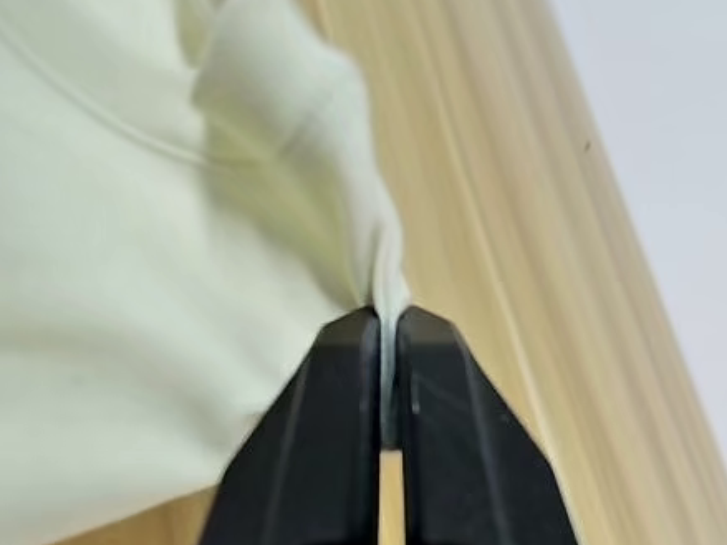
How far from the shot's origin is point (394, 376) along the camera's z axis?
3.11 inches

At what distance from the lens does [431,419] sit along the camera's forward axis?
0.06 metres

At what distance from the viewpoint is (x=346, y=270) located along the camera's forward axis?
0.315 ft

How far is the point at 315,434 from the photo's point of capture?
0.06 meters

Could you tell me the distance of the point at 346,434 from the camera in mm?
61

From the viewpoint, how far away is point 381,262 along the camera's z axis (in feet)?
0.31

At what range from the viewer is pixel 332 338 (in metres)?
0.08

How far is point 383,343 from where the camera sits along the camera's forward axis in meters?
0.08

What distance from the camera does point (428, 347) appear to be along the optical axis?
7.5 cm
